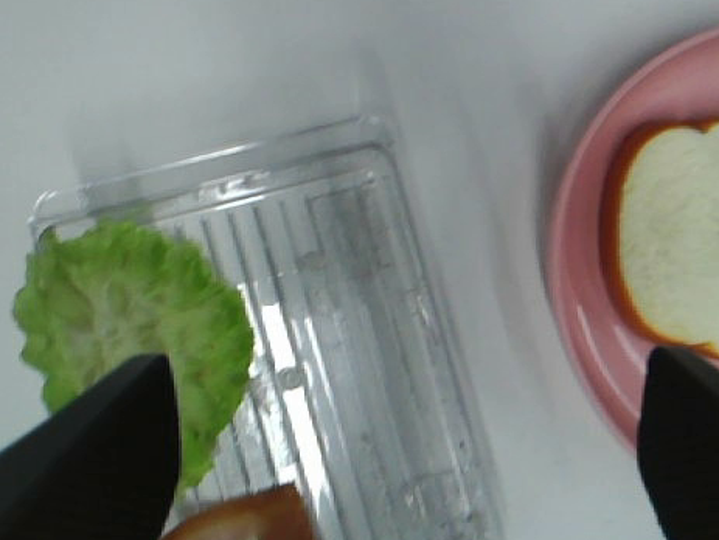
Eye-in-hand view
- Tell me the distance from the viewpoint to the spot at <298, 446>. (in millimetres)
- Maybe 335 mm.
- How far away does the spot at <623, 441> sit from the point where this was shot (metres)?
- Depth: 0.314 m.
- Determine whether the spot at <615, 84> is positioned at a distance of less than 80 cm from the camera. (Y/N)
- Y
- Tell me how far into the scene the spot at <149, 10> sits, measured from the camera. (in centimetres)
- Close to 32.4 cm.
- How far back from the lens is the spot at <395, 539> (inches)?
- Estimated at 13.3 in.
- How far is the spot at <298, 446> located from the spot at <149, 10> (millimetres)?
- They're about 195 mm apart.
